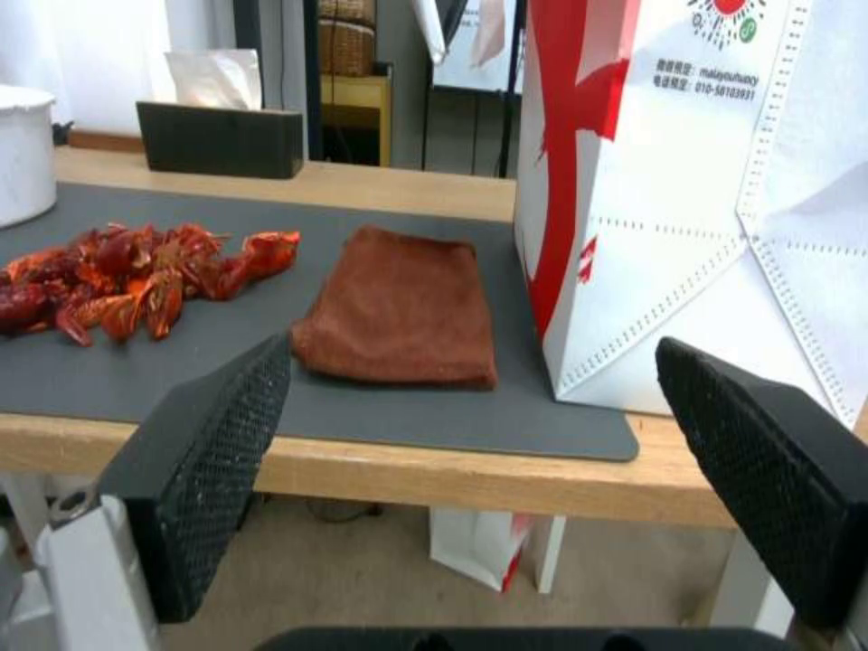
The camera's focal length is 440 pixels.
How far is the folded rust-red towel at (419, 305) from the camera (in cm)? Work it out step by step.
Real size ≈ 13.7 cm
Edges: (314, 301), (488, 309)
Size in pixels = √((488 - 314)² + (309 - 301)²) = 174 px
Distance = focal length · real size / size in pixels = 440 · 13.7 / 174 = 34.6 cm
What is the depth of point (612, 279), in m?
0.252
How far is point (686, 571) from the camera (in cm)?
114.4
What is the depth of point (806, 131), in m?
0.231
